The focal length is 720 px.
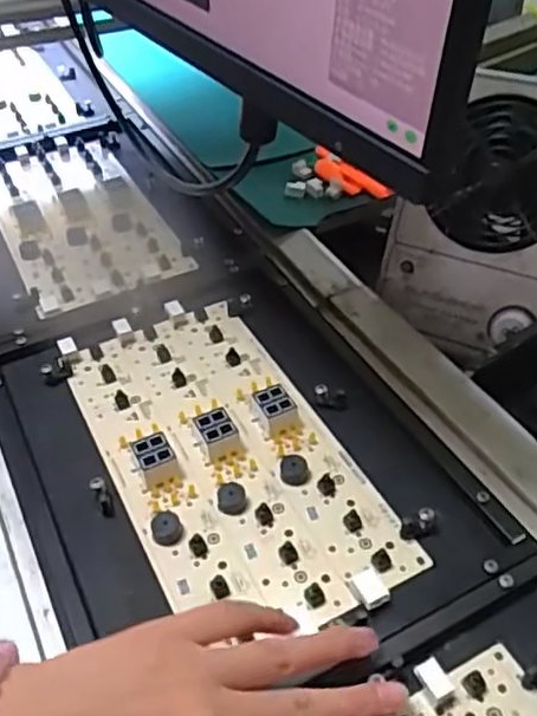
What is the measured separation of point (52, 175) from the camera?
2.363 ft

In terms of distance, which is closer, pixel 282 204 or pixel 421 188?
pixel 421 188

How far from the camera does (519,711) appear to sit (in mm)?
332

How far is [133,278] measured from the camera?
1.882ft

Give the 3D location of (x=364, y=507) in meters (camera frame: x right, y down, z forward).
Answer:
(0.055, 0.085, 0.415)

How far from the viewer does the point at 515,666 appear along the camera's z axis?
1.139 ft

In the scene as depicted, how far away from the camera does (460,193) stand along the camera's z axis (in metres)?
0.549

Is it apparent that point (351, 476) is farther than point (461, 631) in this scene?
Yes

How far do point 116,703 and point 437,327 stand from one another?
15.34 inches

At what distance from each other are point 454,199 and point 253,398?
227mm

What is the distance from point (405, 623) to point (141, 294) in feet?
1.020

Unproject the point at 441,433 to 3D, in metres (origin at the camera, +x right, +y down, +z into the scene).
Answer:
(0.107, 0.046, 0.449)

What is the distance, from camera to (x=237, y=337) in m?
0.525

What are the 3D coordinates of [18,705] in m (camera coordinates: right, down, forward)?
(-0.092, 0.127, 0.268)

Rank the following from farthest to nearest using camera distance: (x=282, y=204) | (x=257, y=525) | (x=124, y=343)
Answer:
(x=282, y=204), (x=124, y=343), (x=257, y=525)

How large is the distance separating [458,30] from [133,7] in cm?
22.3

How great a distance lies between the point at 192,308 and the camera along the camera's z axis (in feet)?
1.821

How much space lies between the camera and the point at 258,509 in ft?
1.351

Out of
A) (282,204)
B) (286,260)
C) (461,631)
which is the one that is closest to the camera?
(461,631)

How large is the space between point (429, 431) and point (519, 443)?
0.174 feet

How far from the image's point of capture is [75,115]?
0.849 m

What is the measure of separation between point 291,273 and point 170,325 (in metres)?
0.107
